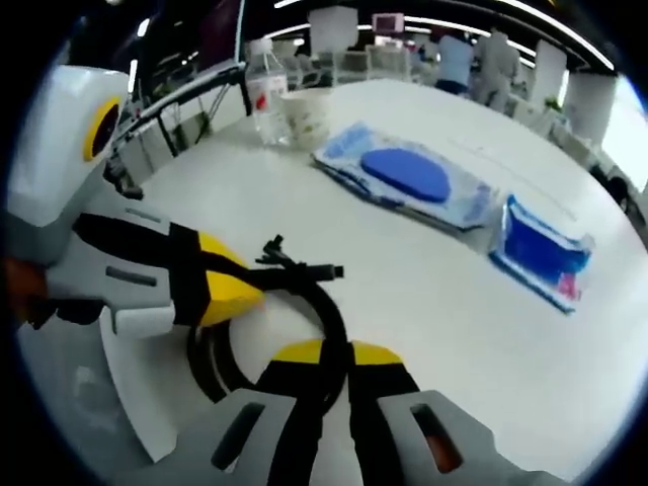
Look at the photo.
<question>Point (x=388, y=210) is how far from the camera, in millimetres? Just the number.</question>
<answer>204</answer>
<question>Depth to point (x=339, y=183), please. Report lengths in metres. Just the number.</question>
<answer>0.233</answer>
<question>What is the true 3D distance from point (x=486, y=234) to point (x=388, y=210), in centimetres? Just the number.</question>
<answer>10.8</answer>
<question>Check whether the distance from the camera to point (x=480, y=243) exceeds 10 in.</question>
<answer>No</answer>
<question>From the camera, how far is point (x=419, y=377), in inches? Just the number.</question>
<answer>4.5</answer>
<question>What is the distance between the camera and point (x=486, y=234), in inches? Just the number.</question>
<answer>7.1</answer>
